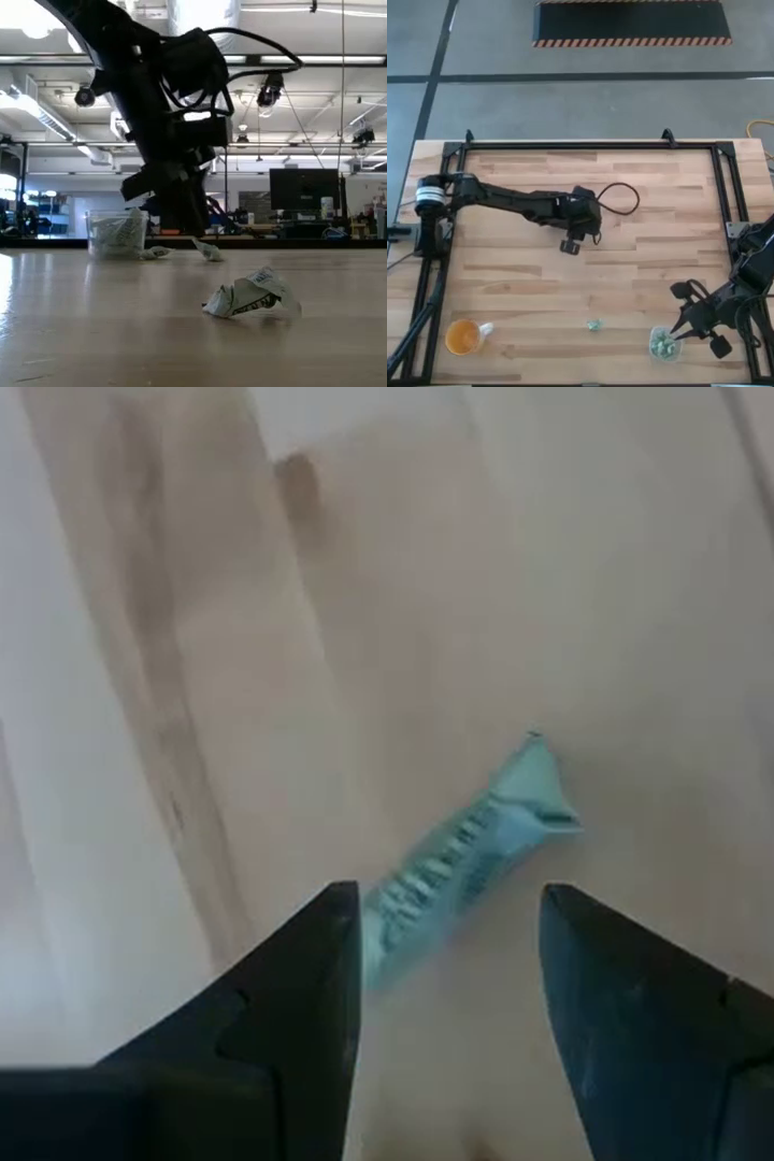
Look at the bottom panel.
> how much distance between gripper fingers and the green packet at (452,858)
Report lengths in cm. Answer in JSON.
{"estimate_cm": 2.7}
